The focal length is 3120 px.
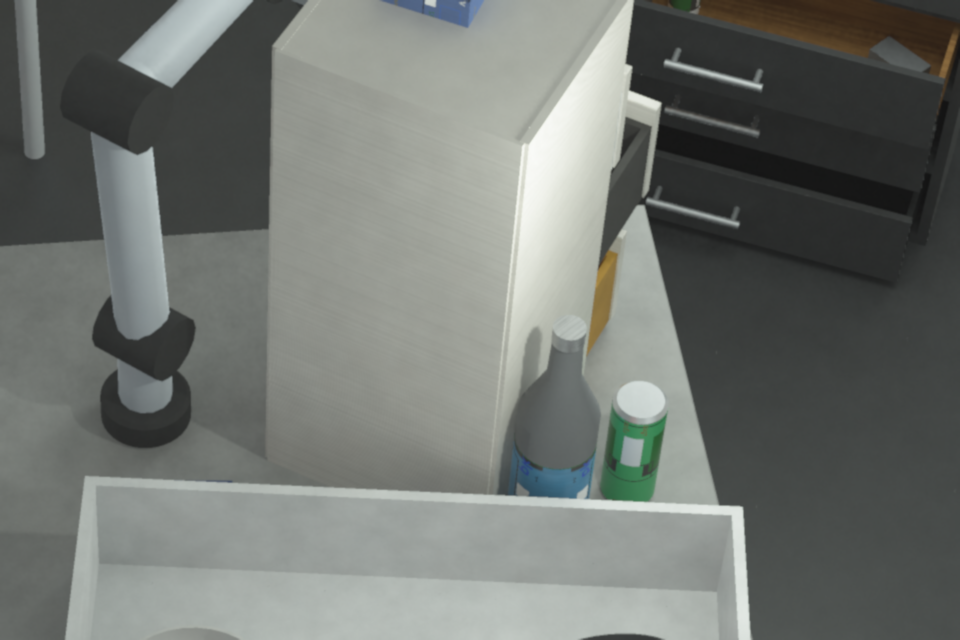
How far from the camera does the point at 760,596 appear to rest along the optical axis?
12.944 feet

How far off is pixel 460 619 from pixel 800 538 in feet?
3.92

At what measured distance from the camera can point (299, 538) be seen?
2880 millimetres

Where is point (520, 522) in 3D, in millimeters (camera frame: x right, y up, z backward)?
(37, -186, -2859)

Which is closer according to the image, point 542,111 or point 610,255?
point 542,111

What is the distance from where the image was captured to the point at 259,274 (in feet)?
10.40

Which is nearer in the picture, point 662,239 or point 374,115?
point 374,115

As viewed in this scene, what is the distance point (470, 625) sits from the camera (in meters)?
2.89

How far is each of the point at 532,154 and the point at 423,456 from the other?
42.8cm

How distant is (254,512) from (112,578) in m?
0.16

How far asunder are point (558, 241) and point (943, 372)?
1562 millimetres

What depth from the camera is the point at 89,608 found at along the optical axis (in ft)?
9.28

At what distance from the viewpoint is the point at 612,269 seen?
10.091 feet

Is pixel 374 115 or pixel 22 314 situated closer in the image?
pixel 374 115

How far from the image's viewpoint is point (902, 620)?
12.907 ft

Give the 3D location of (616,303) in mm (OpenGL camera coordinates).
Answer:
(137, 17, -3141)

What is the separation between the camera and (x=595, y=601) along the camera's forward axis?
291.9cm
